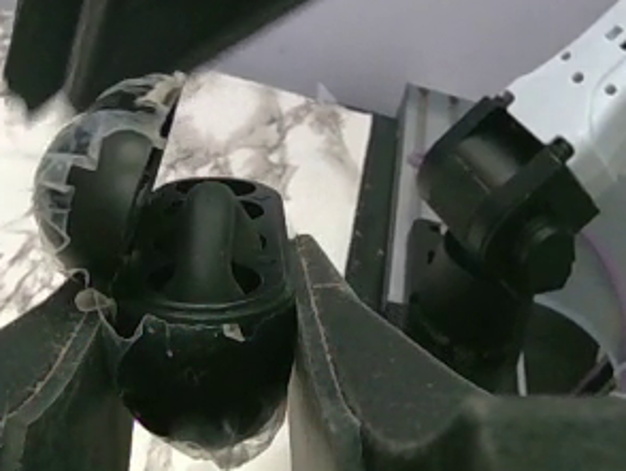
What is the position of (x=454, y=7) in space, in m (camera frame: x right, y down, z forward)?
(0.124, -0.200, 0.725)

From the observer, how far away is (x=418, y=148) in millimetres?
707

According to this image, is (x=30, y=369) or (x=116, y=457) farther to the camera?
(x=116, y=457)

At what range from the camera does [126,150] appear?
100 millimetres

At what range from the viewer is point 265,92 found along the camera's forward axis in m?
0.72

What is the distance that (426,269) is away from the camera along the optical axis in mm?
562

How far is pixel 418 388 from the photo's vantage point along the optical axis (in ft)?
0.27

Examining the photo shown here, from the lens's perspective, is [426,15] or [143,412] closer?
[143,412]

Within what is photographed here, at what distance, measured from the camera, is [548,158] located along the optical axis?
427 mm

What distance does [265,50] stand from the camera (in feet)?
2.52

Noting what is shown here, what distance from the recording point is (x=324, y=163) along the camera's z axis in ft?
2.17

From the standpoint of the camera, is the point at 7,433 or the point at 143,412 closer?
the point at 7,433

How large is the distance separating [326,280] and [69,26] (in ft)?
0.42

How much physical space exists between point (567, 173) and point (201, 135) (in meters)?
0.31

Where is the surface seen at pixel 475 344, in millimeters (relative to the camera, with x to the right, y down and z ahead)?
(94, 62, 506)

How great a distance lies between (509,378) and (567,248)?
0.11 meters

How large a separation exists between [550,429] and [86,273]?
77 mm

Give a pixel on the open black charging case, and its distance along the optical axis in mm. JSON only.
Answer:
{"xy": [201, 344], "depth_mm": 99}
